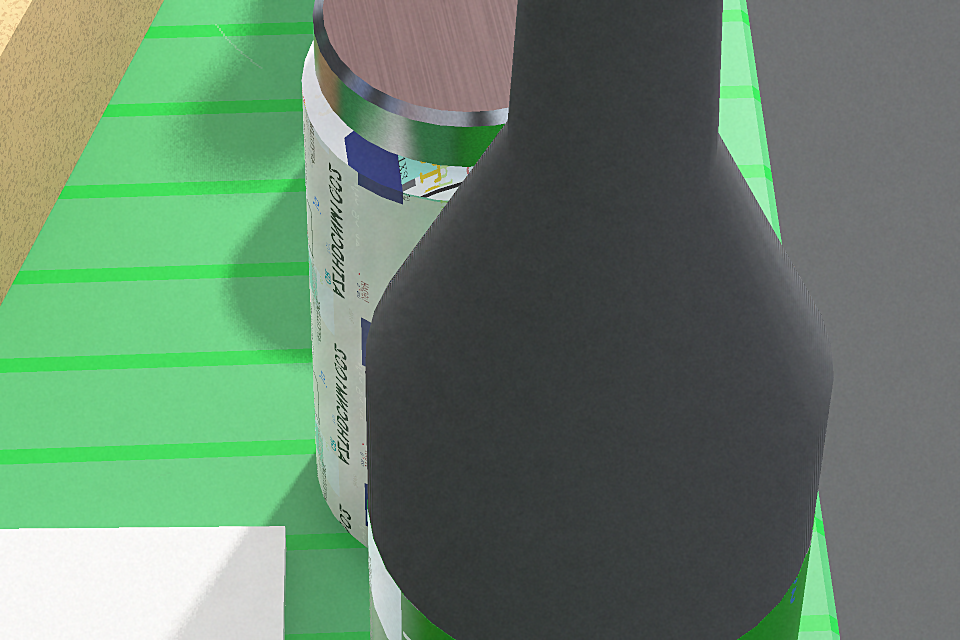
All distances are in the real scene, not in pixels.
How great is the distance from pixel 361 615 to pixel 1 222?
12.8cm

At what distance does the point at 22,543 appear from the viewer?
0.758m

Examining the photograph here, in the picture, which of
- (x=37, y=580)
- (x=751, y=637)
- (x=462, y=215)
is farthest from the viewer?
(x=37, y=580)

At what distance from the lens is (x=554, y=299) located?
1.708ft

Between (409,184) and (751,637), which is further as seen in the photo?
(409,184)

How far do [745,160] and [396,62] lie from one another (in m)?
0.203

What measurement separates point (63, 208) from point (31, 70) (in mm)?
50

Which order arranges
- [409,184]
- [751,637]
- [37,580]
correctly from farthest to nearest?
[37,580], [409,184], [751,637]

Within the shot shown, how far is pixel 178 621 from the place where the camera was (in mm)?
745

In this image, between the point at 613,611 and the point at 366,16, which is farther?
the point at 366,16

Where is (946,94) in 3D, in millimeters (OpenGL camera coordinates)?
(269, 130, -2000)

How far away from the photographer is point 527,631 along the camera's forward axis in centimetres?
55.8

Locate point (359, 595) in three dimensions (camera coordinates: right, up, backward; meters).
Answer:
(-0.026, -0.060, -0.760)

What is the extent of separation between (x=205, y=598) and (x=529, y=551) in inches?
8.65

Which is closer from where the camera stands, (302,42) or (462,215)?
(462,215)

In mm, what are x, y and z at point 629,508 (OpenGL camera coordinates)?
(23, -29, -535)

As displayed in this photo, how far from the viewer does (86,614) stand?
2.448 feet

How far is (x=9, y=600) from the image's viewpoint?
2.455 feet

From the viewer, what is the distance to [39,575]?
29.63 inches

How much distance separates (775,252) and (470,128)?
12.4 cm

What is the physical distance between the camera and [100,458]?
2.573 ft

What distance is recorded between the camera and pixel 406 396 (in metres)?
0.546

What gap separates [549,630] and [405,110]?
136mm
